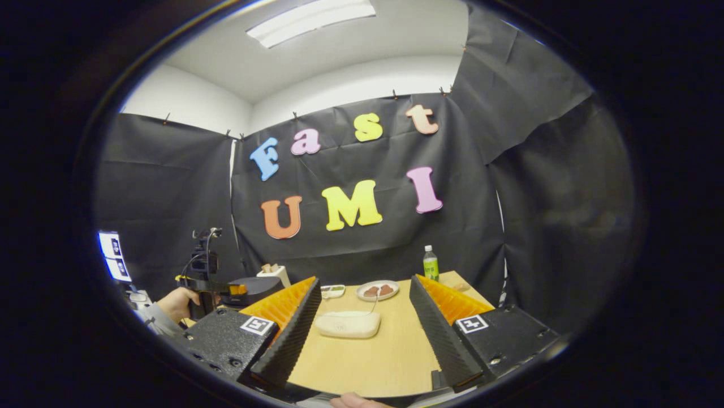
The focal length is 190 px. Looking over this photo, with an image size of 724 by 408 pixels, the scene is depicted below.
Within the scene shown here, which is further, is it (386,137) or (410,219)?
(386,137)

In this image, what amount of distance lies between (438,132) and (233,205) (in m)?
1.59

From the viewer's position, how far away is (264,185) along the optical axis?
1.15 metres

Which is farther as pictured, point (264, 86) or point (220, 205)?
point (264, 86)

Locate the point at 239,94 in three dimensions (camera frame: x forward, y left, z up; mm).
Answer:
(1595, 1710, 1795)

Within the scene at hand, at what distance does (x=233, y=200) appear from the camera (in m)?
1.11

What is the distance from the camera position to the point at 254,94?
1735mm

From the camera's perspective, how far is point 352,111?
4.046 feet

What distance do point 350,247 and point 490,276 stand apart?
0.93m

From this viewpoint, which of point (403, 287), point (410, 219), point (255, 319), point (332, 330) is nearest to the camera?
point (255, 319)

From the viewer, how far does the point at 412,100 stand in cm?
117.1

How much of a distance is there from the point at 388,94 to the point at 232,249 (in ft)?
6.17

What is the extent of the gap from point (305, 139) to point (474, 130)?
1.21m

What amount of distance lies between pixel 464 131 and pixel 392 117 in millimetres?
545

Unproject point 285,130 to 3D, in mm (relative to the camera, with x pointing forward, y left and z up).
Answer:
(1232, 604, 699)

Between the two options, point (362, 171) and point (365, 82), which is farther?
point (365, 82)

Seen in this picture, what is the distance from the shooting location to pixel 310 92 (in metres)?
1.61

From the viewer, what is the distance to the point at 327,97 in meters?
1.46

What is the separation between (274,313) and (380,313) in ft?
1.94

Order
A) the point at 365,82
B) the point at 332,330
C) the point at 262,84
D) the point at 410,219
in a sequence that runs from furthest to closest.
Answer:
the point at 262,84, the point at 365,82, the point at 410,219, the point at 332,330

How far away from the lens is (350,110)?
4.060 feet

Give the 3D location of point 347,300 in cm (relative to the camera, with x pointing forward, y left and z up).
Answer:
(69.5, 6.5, -45.0)

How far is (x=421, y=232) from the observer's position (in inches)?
39.95
